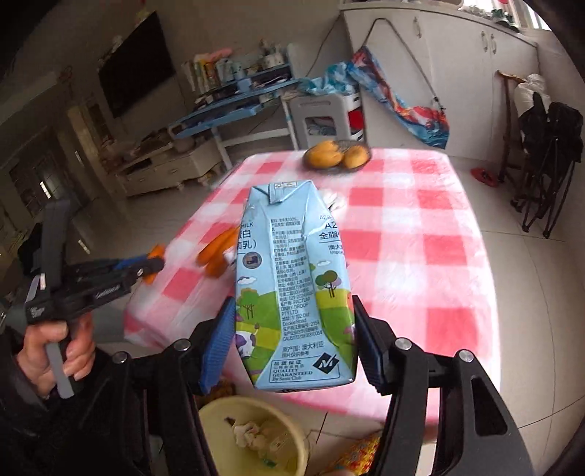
Edge to edge, how wide is the milk carton? A rough figure will do. Answer in a sentence.
Answer:
To grasp the milk carton, the gripper must open about 6 cm.
what is distance of the yellow bin to the camera
A rough figure will do. Answer in a sentence.
Answer:
The distance between the lens and the yellow bin is 39 cm.
What's the camera's distance to the milk carton? A rough figure will do. Answer in a sentence.
Answer:
The distance between the lens and the milk carton is 11 cm.
